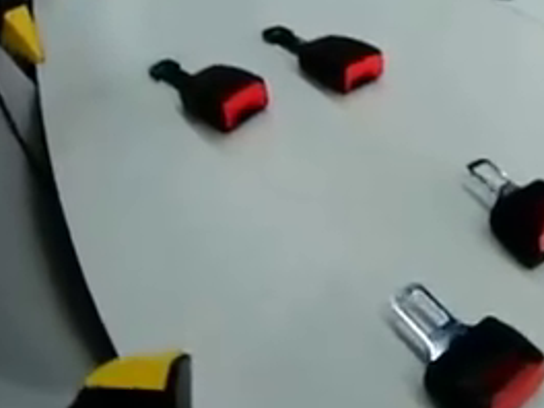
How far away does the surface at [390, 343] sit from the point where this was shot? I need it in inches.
Somewhere near 9 in.
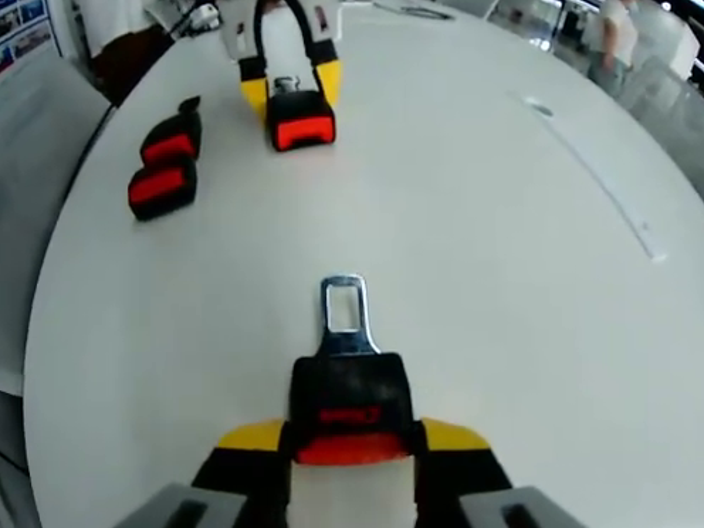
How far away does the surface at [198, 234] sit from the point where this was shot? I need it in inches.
Somewhere near 7 in.
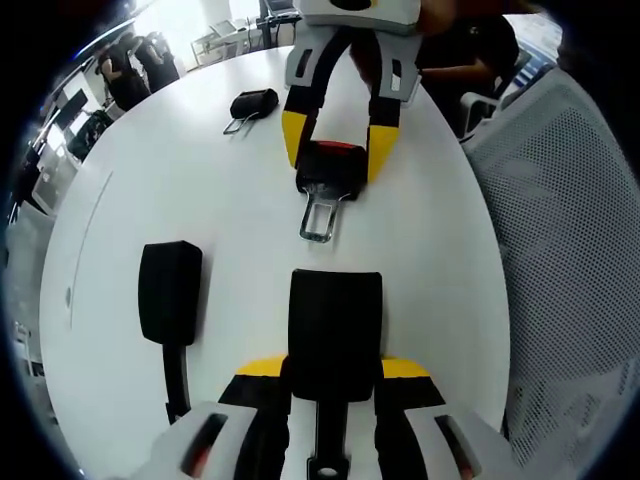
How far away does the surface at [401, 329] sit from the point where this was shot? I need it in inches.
Somewhere near 5 in.
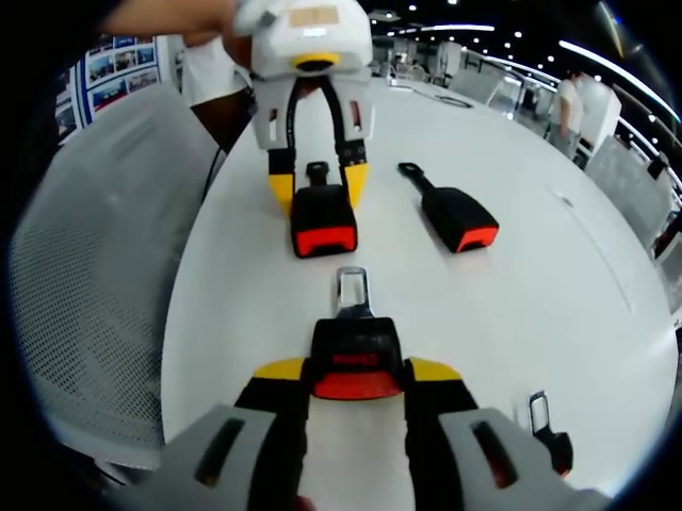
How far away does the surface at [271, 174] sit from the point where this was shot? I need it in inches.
Somewhere near 7 in.
